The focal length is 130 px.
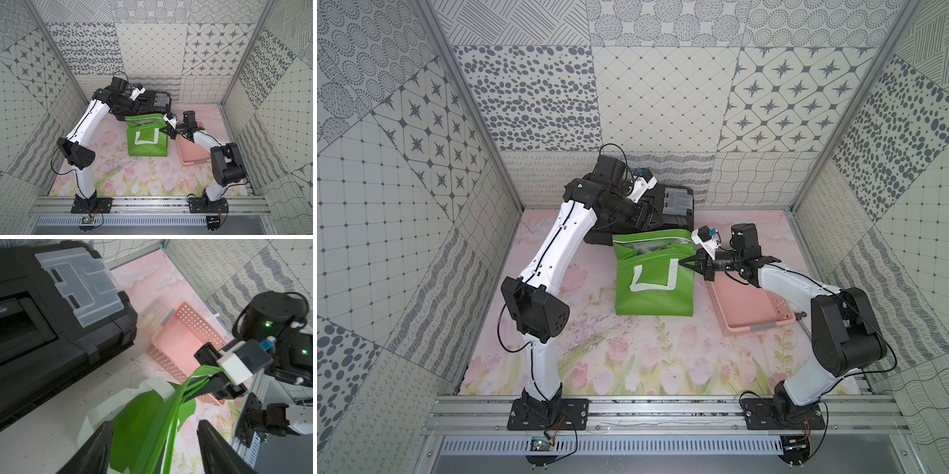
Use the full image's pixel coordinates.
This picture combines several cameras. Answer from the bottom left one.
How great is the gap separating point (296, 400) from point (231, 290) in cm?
63.7

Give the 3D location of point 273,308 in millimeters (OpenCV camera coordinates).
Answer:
(171, -65, 192)

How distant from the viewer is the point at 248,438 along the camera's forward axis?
0.50 metres

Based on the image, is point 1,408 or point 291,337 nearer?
point 1,408

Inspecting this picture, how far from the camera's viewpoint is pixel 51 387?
0.723 ft

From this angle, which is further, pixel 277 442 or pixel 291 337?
pixel 277 442

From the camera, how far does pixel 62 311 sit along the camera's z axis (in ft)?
0.64

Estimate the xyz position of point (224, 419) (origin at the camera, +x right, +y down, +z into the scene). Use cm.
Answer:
(25.3, 21.9, 49.3)

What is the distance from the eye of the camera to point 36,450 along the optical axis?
0.902ft

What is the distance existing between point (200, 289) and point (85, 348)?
66.1 cm

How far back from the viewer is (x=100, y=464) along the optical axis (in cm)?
8.1

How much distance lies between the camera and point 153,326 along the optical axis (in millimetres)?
470

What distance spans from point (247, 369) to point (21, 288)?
30.9 cm

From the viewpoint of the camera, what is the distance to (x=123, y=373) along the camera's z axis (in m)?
0.39

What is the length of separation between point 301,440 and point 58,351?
1.01m

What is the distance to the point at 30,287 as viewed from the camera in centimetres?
18.4

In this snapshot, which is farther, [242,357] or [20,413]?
[20,413]
